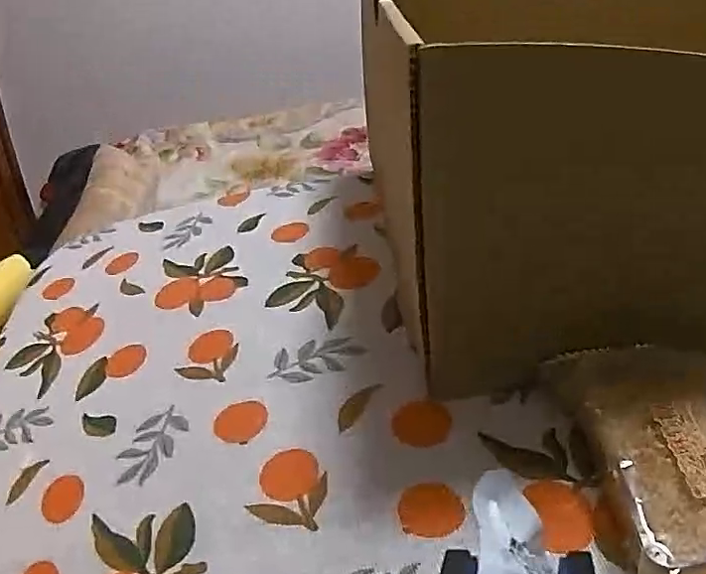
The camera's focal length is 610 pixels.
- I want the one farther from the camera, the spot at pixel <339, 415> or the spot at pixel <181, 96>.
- the spot at pixel <181, 96>
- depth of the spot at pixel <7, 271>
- 626 millimeters
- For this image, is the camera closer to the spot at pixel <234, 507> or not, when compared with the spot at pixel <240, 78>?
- yes
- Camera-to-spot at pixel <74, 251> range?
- 358 millimeters
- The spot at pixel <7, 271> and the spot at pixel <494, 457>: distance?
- 634 millimeters
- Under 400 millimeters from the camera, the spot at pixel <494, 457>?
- yes
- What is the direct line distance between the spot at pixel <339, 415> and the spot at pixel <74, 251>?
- 237 millimeters
